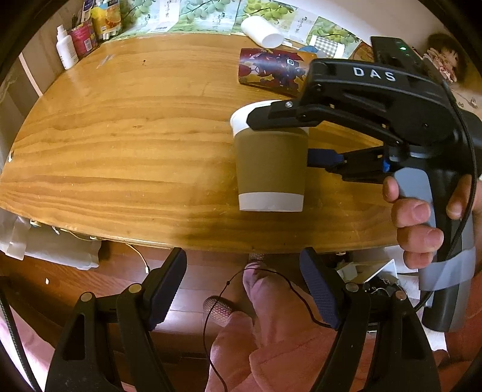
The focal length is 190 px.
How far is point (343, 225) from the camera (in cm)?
19.6
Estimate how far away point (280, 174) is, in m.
0.123
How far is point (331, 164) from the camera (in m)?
0.150
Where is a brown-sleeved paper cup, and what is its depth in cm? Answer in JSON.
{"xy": [270, 158], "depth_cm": 12.3}
